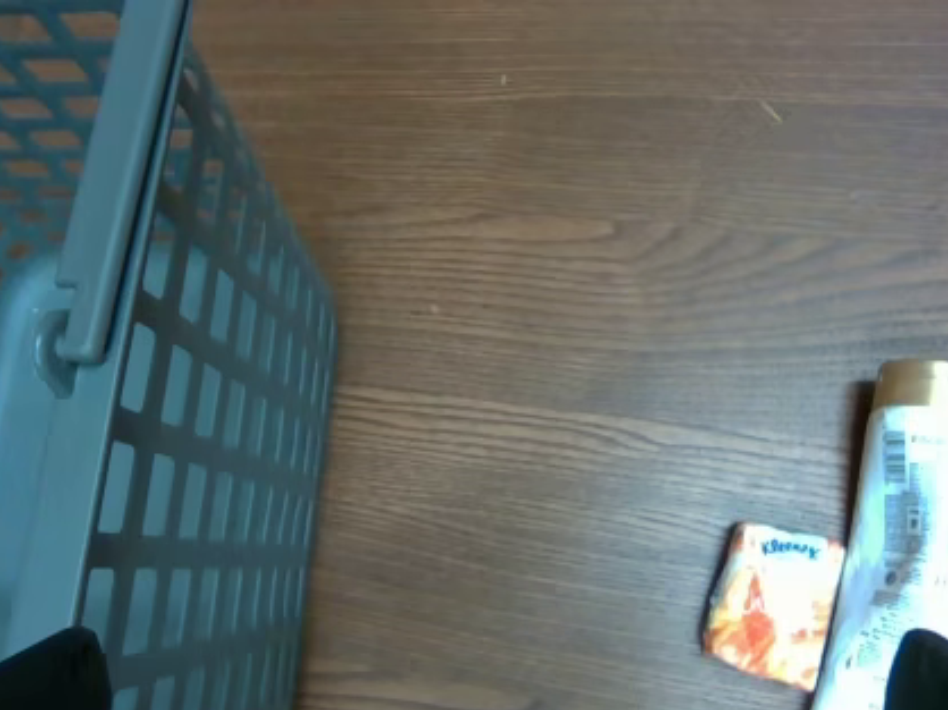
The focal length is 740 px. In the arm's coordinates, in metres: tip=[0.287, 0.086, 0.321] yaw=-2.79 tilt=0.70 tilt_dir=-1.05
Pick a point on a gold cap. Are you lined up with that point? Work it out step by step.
Gold cap: pixel (933, 384)
Going straight down, the gripper lands at: (564, 609)
Offset right in the image ≈ 0.183 m
Offset up in the image ≈ 0.110 m
Image right, in the arm's axes = (cos(yaw), sin(yaw)) = (cos(-2.79), sin(-2.79)) = (-0.939, -0.344)
Image up, in the arm's axes = (-sin(yaw), cos(yaw)) = (0.344, -0.939)
Move = offset right × image right + offset up × image up = 0.183 × (-0.939, -0.344) + 0.110 × (0.344, -0.939) = (-0.134, -0.166) m
New position = tip + move = (0.287, 0.086) + (-0.134, -0.166) = (0.153, -0.080) m
Distance to move = √((-0.134)² + (-0.166)²) = 0.213 m
Lined up (within 0.02 m)? 0.213 ≥ 0.02, so no
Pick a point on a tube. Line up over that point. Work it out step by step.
Tube: pixel (894, 597)
Going straight down, the gripper lands at: (564, 609)
Offset right in the image ≈ 0.159 m
Offset up in the image ≈ 0.008 m
Image right, in the arm's axes = (cos(yaw), sin(yaw)) = (cos(-2.79), sin(-2.79)) = (-0.939, -0.344)
Image up, in the arm's axes = (-sin(yaw), cos(yaw)) = (0.344, -0.939)
Move = offset right × image right + offset up × image up = 0.159 × (-0.939, -0.344) + 0.008 × (0.344, -0.939) = (-0.147, -0.062) m
New position = tip + move = (0.287, 0.086) + (-0.147, -0.062) = (0.140, 0.024) m
Distance to move = √((-0.147)² + (-0.062)²) = 0.160 m
Lined up before moving (within 0.02 m)? 0.160 ≥ 0.02, so no
